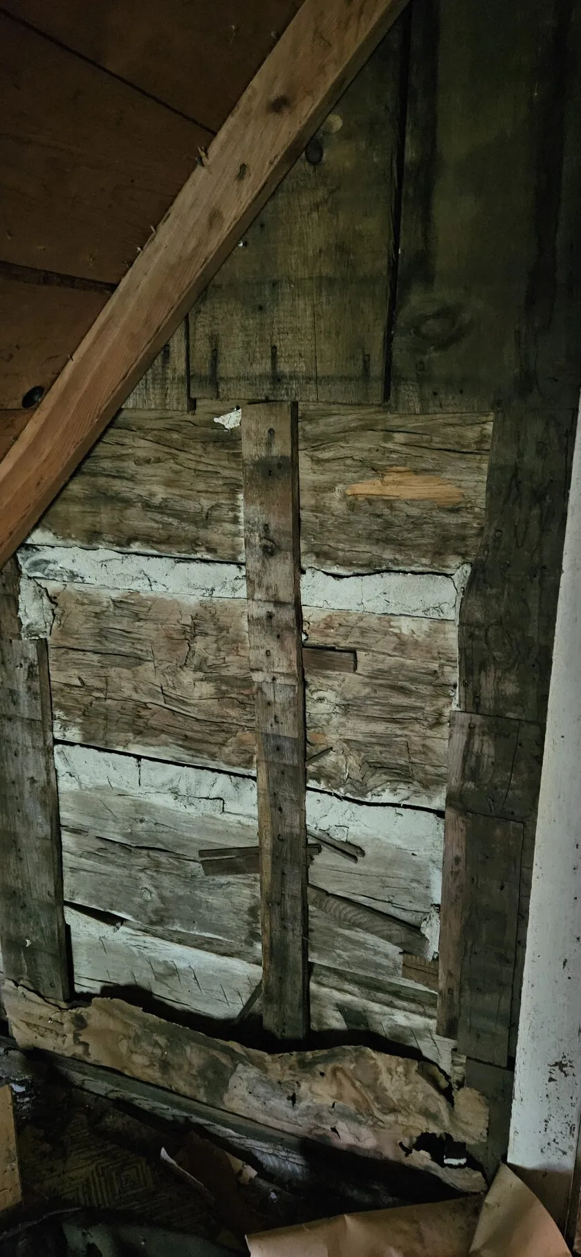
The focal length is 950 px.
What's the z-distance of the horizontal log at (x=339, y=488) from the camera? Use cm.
181 cm.
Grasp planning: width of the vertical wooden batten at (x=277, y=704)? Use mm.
92 mm.
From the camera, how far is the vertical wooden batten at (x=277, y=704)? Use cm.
195 cm.
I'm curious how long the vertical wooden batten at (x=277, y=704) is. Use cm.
129 cm.
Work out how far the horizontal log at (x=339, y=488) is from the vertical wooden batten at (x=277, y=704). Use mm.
461 mm.
